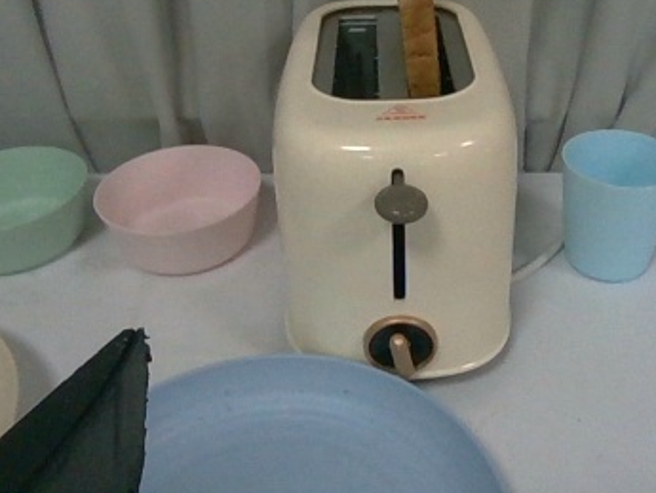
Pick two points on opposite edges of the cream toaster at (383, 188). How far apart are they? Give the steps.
True size ≈ 12.0 cm
Edges: (276, 188), (514, 188)
Apparent size = 514 - 276 = 238 px
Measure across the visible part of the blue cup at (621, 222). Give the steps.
True size ≈ 10.3 cm
Edges: (621, 130), (621, 280)
Apparent size = 280 - 130 = 150 px
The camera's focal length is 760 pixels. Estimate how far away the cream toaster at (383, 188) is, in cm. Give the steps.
Distance = focal length · true size / apparent size = 760 · 12.0 / 238 = 38.3 cm
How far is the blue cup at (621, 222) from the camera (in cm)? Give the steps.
Distance = focal length · true size / apparent size = 760 · 10.3 / 150 = 52.2 cm
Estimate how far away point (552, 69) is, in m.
0.569
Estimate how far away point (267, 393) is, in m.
0.411
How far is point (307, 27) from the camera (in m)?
0.488
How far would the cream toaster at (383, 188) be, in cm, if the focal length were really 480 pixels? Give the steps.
Distance = focal length · true size / apparent size = 480 · 12.0 / 238 = 24.2 cm
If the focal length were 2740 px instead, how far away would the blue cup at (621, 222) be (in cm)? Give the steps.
Distance = focal length · true size / apparent size = 2740 · 10.3 / 150 = 188.1 cm
